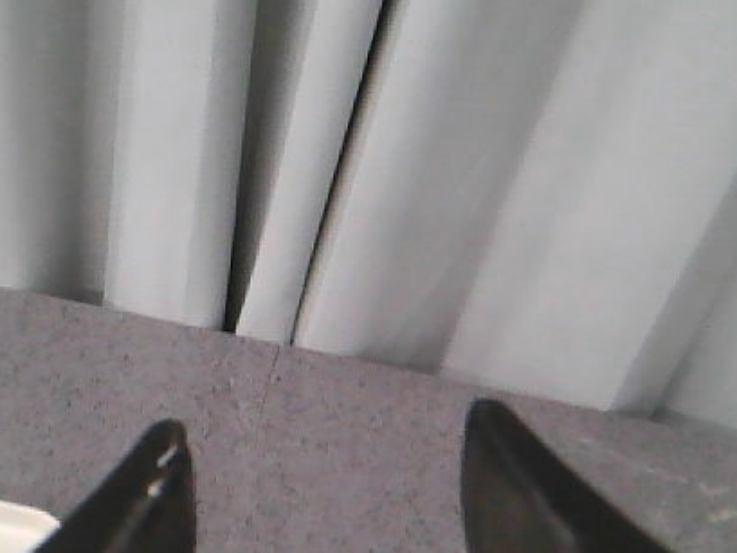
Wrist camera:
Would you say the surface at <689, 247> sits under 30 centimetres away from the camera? No
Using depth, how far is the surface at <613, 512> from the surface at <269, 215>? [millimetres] Approximately 522 millimetres
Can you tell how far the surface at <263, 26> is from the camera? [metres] Approximately 0.557 metres
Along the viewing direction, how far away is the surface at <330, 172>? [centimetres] Approximately 57.6 centimetres
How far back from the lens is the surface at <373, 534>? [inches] Approximately 21.1 inches
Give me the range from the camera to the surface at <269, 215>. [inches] Approximately 23.6 inches
